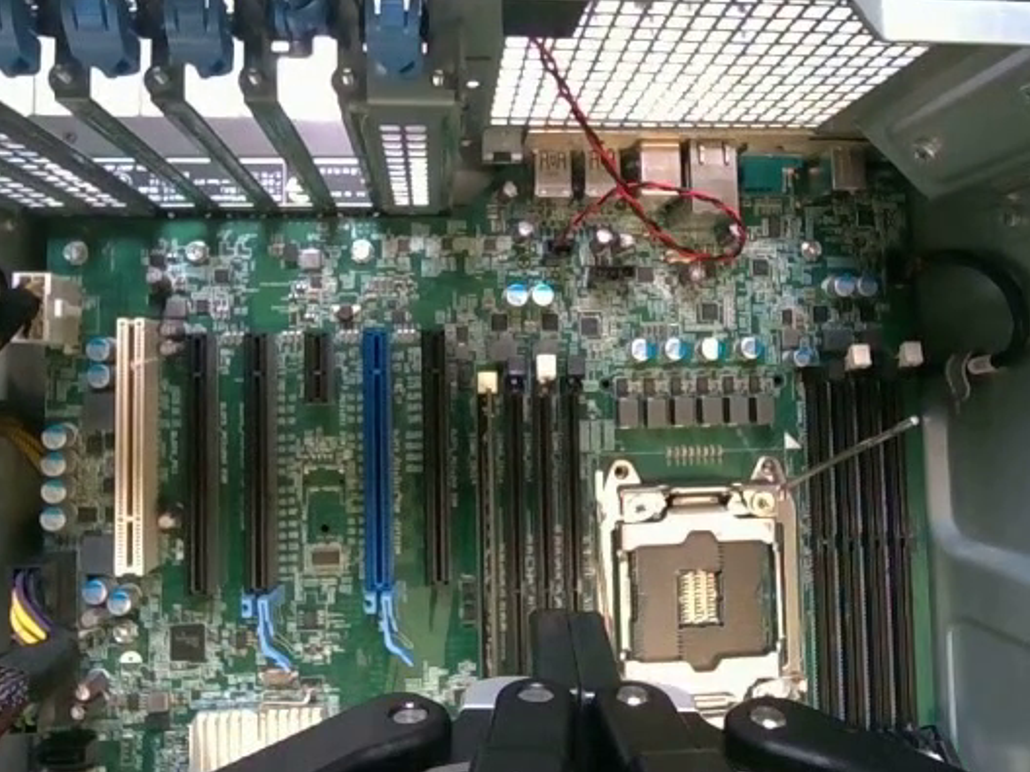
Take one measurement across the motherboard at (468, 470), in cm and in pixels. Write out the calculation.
True span ≈ 30.0 cm
Opposite edges: (41, 513), (878, 429)
Span in the image = √((878 - 41)² + (513 - 429)²) = 841 px
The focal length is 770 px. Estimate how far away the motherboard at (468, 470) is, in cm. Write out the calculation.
Distance = focal length × true span / span in the image = 770 × 30.0 / 841 = 27.5 cm
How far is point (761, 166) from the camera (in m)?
0.284
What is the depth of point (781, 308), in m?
0.292
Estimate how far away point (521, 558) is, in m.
0.273
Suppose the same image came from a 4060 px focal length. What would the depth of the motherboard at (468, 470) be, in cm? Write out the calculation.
Distance = focal length × true span / span in the image = 4060 × 30.0 / 841 = 144.8 cm
